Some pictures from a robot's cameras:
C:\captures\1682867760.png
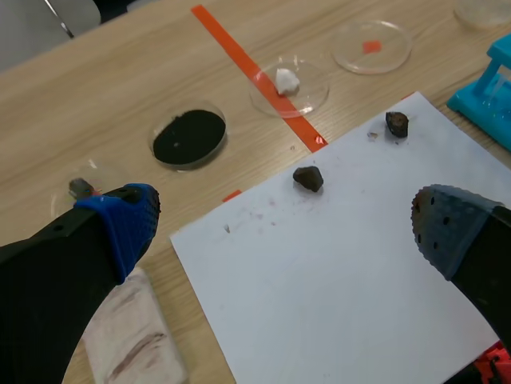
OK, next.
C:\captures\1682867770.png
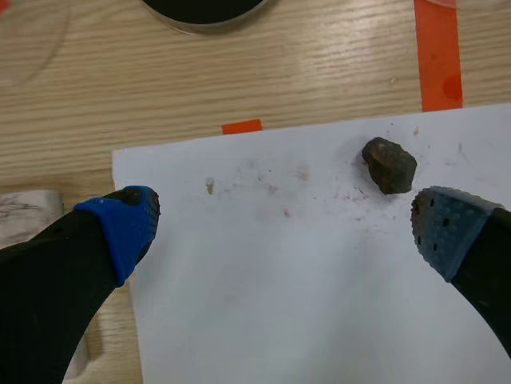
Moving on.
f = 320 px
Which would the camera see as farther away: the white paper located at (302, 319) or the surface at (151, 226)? the white paper located at (302, 319)
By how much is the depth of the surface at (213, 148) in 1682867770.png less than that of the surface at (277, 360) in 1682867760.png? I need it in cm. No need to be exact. 7 cm
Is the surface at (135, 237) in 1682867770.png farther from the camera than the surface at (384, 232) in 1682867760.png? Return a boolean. false
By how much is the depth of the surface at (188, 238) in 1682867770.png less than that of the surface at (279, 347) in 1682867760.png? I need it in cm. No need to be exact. 7 cm
